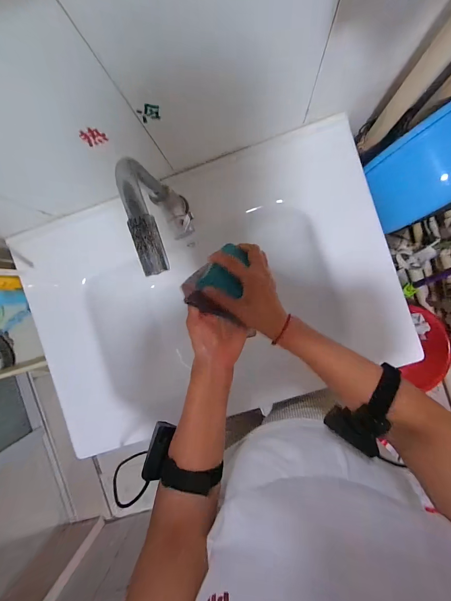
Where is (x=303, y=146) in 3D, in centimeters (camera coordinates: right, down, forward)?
(15.4, -30.6, 51.5)

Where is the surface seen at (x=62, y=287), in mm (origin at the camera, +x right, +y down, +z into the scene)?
(-320, -27, 533)

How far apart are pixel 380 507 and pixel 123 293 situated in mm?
549

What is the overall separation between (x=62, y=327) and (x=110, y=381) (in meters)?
0.146

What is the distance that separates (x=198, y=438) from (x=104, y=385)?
313 mm

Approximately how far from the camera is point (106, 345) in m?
0.570

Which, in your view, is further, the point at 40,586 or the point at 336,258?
the point at 40,586

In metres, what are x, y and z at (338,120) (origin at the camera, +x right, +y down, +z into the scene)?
(0.206, -0.329, 0.474)

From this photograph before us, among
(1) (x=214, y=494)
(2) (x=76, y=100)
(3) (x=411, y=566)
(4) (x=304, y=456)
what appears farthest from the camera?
(2) (x=76, y=100)

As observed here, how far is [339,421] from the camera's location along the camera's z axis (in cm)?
35.3

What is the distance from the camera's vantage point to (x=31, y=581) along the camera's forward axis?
3.866 ft

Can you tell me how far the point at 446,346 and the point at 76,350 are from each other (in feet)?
4.243

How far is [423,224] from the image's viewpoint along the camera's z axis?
3.473 feet

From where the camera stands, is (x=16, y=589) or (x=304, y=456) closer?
(x=304, y=456)

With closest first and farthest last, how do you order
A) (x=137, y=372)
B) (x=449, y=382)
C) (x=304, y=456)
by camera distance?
1. (x=304, y=456)
2. (x=137, y=372)
3. (x=449, y=382)

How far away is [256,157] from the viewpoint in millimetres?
547

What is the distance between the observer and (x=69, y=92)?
15.18 inches

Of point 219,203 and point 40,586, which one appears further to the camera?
point 40,586

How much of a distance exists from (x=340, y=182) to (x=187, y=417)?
0.496 meters

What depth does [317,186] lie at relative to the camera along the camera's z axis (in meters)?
0.532

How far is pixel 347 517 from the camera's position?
0.237 metres

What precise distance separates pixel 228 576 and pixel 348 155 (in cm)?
60.8

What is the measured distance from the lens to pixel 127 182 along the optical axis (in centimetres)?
29.1
